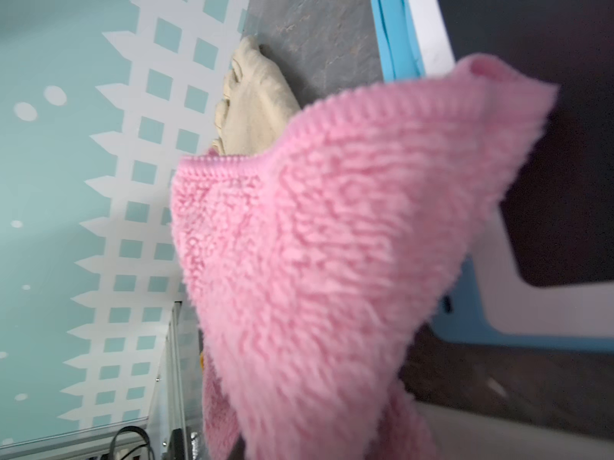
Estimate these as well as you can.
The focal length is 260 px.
The camera's distance to the surface at (235,138) comes out to 0.237m.
The camera's distance to the surface at (599,365) comes out to 0.054m.
The camera's distance to the surface at (74,40) comes out to 0.296m.
The camera's distance to the surface at (92,80) comes out to 0.316m.
The camera's distance to the surface at (3,295) comes out to 0.346m.
